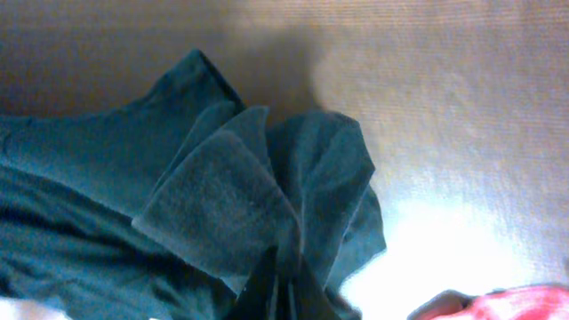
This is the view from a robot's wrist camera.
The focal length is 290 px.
In the real scene, the point at (x=429, y=216) and the point at (x=36, y=295) are separated by 40.8 centimetres, point to point.
Measured point to point, the point at (x=547, y=105) and the point at (x=374, y=211) are 13.9 centimetres apart.
Behind the point at (x=429, y=216), at a greater camera distance, sits the point at (x=133, y=286), by 5.0 centimetres.
Between the point at (x=565, y=135) and the point at (x=36, y=295), the one lying at greater depth is the point at (x=36, y=295).
The distance from the camera to the point at (x=274, y=79) is 23.4 centimetres.
The actual distance between the point at (x=274, y=79) and the point at (x=133, y=286) is close to 23.7 centimetres.
The depth of the point at (x=374, y=211) is 23.6 centimetres.
From the viewpoint of this photo, the point at (x=547, y=105) is 19.7 centimetres away.
